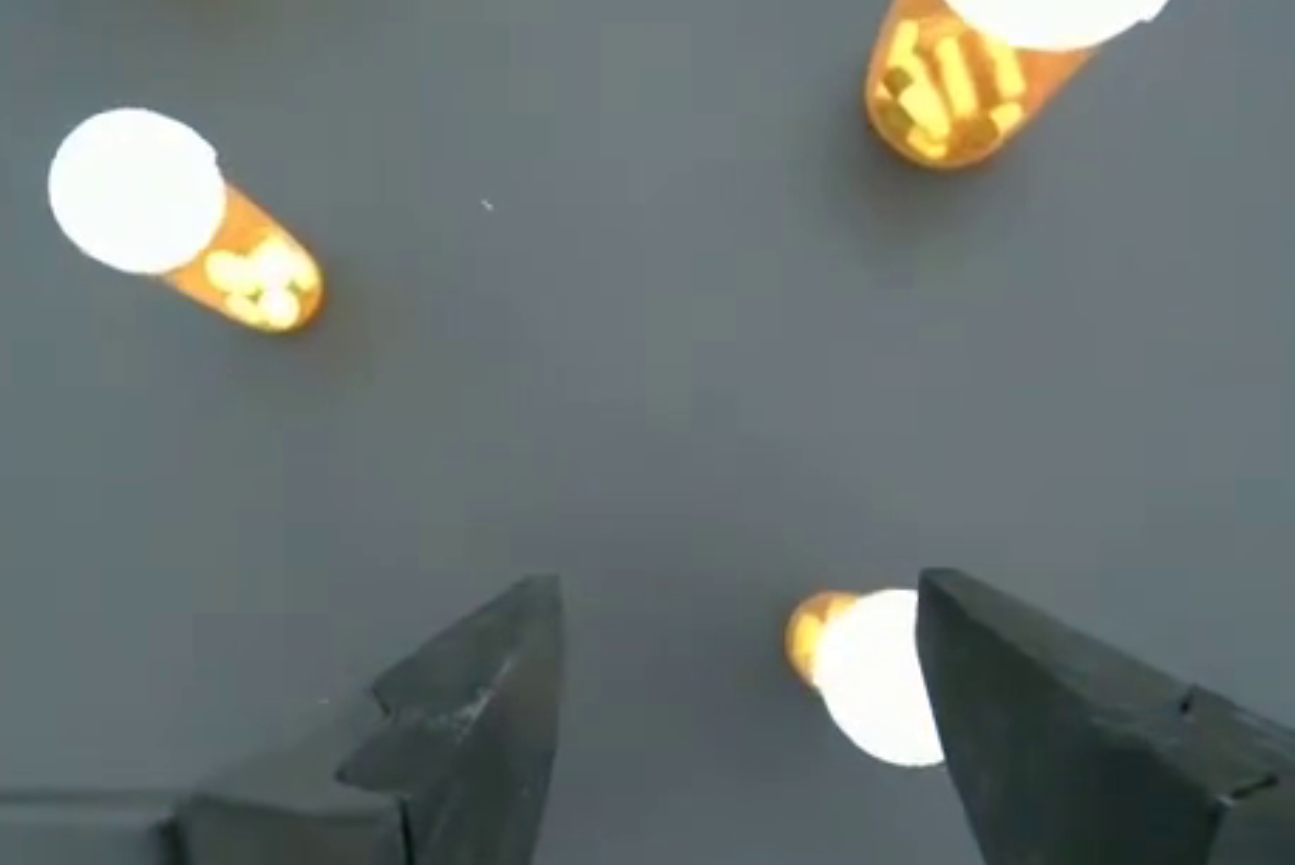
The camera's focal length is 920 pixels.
Input: Which way should the camera pan to push the small bottle seen at (151, 211) out of the frame as quickly as possible: right or left?
Output: right
Input: Would you need to add to the small bottle seen at (151, 211)'s x-coordinate to reach the centre's x?
Output: yes
